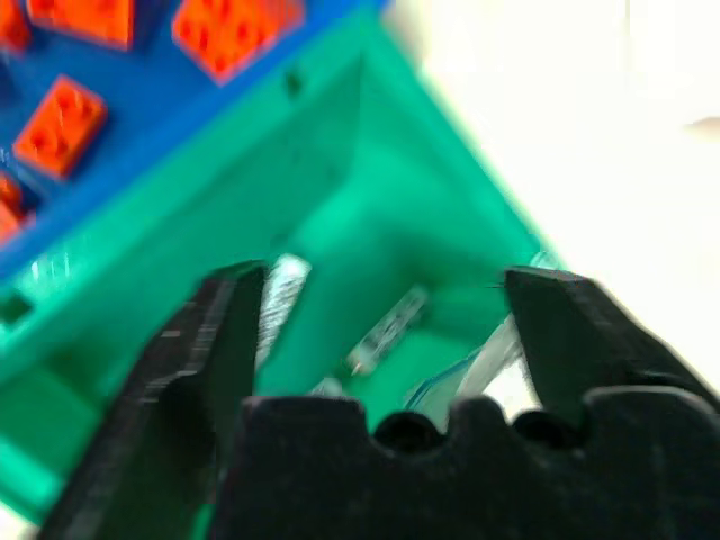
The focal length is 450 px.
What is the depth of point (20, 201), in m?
0.173
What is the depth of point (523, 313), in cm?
9.3
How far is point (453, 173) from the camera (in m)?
0.131
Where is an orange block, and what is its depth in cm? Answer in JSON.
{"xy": [69, 118], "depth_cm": 17.7}
